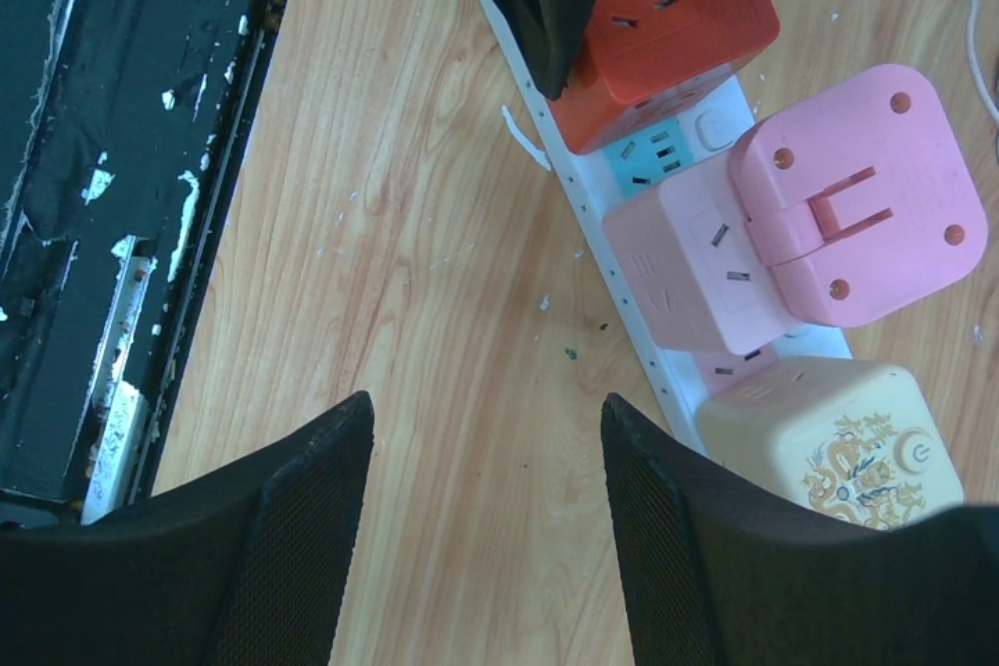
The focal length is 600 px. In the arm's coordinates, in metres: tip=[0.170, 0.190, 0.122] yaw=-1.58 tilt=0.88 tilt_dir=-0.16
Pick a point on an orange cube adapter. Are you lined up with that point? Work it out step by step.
Orange cube adapter: pixel (668, 47)
Going straight down, the gripper lands at: (449, 374)
Error right in the image ≈ 0.057 m
Error up in the image ≈ 0.103 m
Image right, in the arm's axes = (cos(yaw), sin(yaw)) = (cos(-1.58), sin(-1.58)) = (-0.009, -1.000)
Image up, in the arm's axes = (-sin(yaw), cos(yaw)) = (1.000, -0.009)
Move = error right · image right + error up · image up = 0.057 · (-0.009, -1.000) + 0.103 · (1.000, -0.009) = (0.102, -0.058) m
Target = tip + move = (0.170, 0.190) + (0.102, -0.058) = (0.272, 0.132) m
Length of the move = √(0.102² + (-0.058)²) = 0.117 m
Lined up (within 0.02 m)? 0.117 ≥ 0.02, so no
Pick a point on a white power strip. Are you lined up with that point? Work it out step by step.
White power strip: pixel (712, 124)
Going straight down, the gripper lands at: (449, 374)
Error right in the image ≈ 0.102 m
Error up in the image ≈ 0.102 m
Image right, in the arm's axes = (cos(yaw), sin(yaw)) = (cos(-1.58), sin(-1.58)) = (-0.009, -1.000)
Image up, in the arm's axes = (-sin(yaw), cos(yaw)) = (1.000, -0.009)
Move = error right · image right + error up · image up = 0.102 · (-0.009, -1.000) + 0.102 · (1.000, -0.009) = (0.101, -0.103) m
Target = tip + move = (0.170, 0.190) + (0.101, -0.103) = (0.271, 0.087) m
Length of the move = √(0.101² + (-0.103)²) = 0.144 m
Lined up (within 0.02 m)? 0.144 ≥ 0.02, so no
